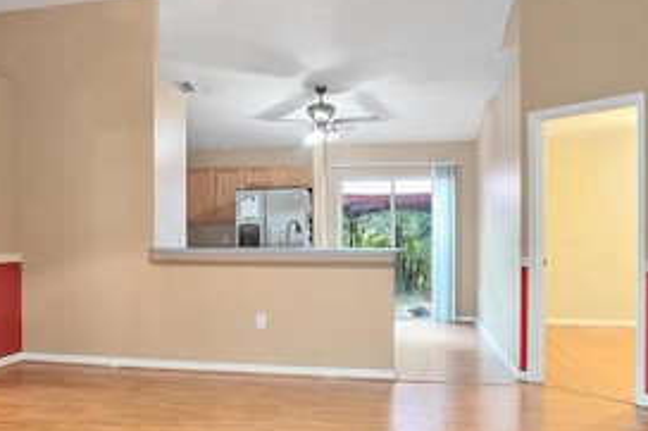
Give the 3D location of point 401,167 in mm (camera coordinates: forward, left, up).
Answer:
(9847, -1031, 656)

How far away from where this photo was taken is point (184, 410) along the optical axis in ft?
13.7

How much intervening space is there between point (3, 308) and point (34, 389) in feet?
3.44

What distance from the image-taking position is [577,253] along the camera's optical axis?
29.2 feet

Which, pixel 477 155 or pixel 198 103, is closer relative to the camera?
pixel 198 103

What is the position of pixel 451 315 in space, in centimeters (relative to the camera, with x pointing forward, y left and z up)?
(951, -168, -139)

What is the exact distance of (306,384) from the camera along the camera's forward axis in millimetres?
5043

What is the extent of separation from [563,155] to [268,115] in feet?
12.3

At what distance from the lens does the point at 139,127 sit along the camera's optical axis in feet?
17.7

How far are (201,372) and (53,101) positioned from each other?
2.60 meters

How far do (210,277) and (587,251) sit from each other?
17.7 ft

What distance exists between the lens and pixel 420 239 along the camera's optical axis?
9966 mm

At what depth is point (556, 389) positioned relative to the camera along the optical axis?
5176 mm

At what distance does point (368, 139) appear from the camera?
9650 millimetres

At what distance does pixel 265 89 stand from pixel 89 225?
9.32 feet

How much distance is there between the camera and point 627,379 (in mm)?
5544

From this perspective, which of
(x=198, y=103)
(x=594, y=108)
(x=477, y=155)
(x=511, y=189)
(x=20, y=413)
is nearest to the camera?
(x=20, y=413)

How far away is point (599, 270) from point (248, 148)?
4.87 m

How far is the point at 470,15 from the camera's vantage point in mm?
5914

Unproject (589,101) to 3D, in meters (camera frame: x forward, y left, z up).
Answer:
(5.01, -1.79, 0.78)

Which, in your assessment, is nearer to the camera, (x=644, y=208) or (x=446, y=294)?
(x=644, y=208)

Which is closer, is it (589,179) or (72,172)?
(72,172)

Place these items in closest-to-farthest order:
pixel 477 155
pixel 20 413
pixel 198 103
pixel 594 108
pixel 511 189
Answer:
pixel 20 413
pixel 594 108
pixel 511 189
pixel 198 103
pixel 477 155
